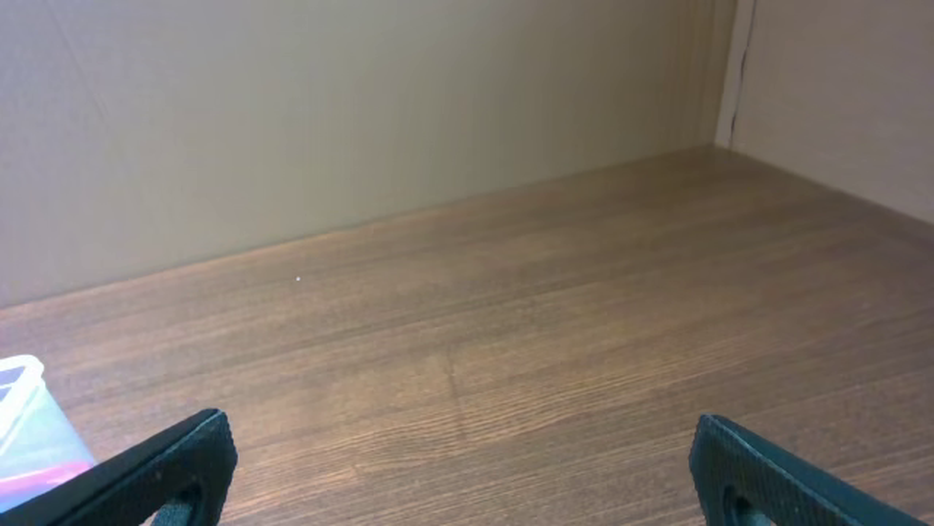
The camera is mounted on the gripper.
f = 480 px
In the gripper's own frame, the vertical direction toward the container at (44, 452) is down.
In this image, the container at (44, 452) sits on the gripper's left.
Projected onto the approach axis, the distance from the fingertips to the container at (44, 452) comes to 13 centimetres.
